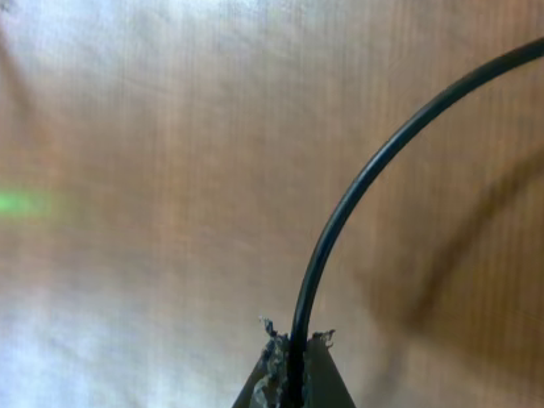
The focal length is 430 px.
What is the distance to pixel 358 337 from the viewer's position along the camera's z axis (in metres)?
0.113

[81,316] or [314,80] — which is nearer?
[314,80]

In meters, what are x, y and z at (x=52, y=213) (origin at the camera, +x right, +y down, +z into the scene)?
(-0.087, 0.004, 0.177)

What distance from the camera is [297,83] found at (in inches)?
4.95

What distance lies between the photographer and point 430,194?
10.6 centimetres

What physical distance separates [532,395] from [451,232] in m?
0.041

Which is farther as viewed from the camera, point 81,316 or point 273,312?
point 81,316

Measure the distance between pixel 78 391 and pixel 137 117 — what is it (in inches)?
4.12

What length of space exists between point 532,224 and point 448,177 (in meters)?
0.022

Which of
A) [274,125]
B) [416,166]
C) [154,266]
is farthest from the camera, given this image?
[154,266]

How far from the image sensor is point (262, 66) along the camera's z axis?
132 mm

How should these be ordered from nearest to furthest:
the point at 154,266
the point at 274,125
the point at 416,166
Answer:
the point at 416,166 → the point at 274,125 → the point at 154,266

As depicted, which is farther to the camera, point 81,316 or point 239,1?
point 81,316

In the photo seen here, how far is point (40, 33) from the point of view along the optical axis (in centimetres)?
18.6

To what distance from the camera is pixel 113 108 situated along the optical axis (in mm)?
162

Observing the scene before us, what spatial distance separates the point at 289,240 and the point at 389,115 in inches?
1.76

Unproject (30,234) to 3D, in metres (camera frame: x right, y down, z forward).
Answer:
(-0.099, 0.013, 0.184)

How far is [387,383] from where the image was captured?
10.8 cm

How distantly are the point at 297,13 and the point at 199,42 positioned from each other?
36 mm

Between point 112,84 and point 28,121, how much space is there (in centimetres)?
5.0

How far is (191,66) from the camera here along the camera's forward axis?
0.145 metres

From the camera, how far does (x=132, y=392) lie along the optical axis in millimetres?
151

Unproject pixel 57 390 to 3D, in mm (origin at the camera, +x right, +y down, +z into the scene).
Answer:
(-83, 72, 171)
